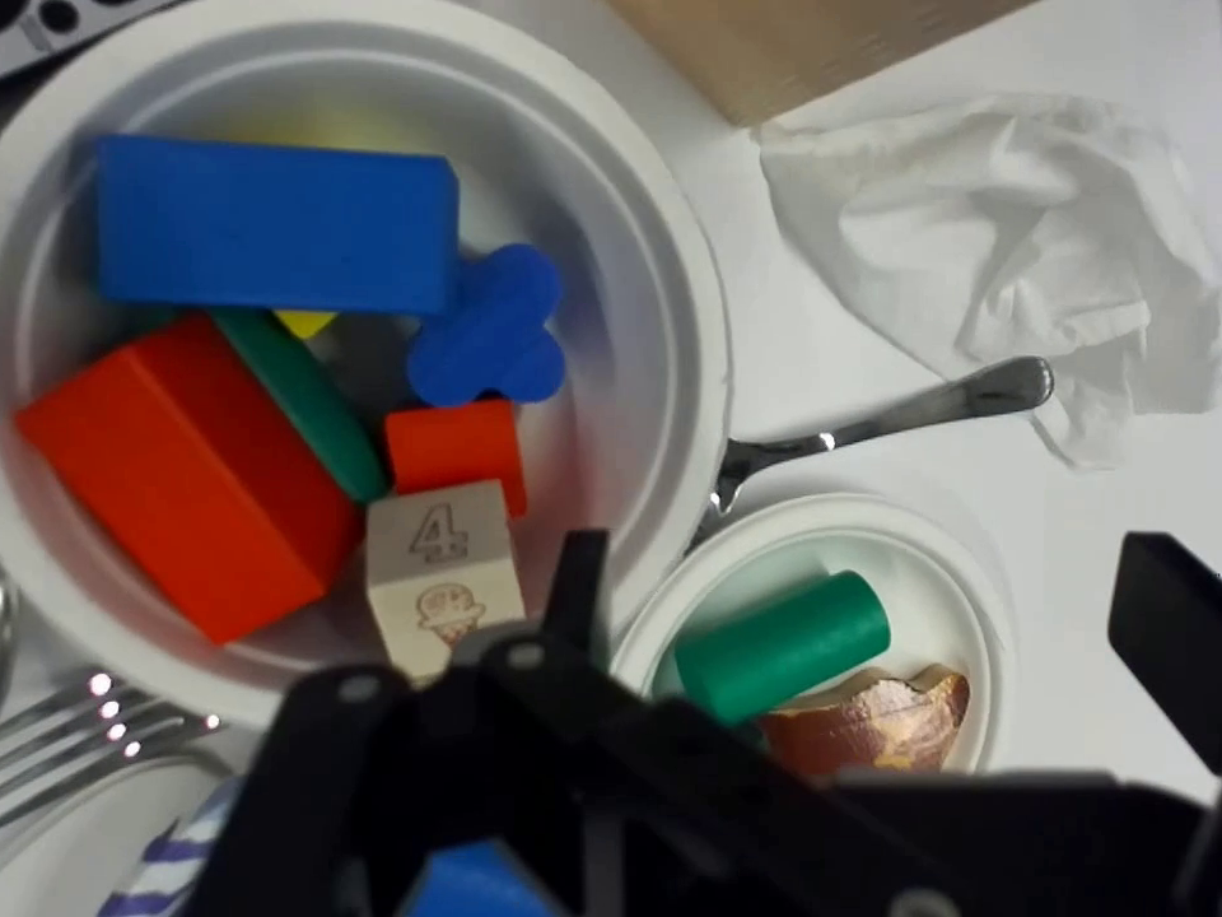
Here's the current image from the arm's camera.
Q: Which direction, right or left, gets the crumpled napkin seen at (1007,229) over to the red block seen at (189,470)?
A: left
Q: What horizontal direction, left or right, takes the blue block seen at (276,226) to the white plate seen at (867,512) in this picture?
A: right
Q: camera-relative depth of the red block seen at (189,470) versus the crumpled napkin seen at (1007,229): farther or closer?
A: closer
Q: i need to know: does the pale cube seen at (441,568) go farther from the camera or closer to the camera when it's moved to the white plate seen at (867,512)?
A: farther
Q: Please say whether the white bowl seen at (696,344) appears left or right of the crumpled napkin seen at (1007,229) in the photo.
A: left
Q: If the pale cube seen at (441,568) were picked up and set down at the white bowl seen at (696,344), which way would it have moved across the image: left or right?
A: right
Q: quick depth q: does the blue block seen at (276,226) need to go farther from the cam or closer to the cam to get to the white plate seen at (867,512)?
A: farther
